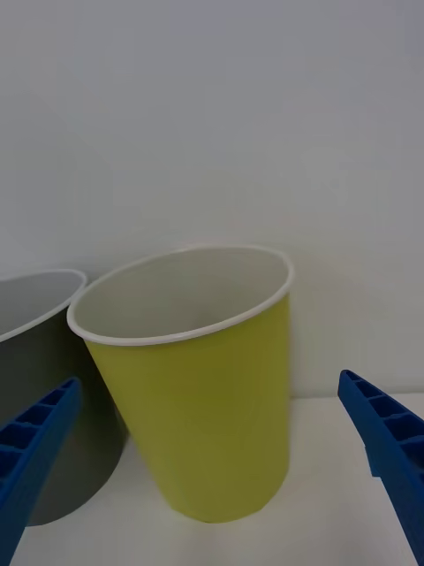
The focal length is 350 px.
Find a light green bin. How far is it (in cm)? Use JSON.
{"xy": [207, 416], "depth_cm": 27.0}
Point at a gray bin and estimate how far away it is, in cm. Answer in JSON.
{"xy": [84, 442], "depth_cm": 36.5}
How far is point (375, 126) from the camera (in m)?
0.331
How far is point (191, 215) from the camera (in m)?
0.392
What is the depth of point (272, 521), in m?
0.330
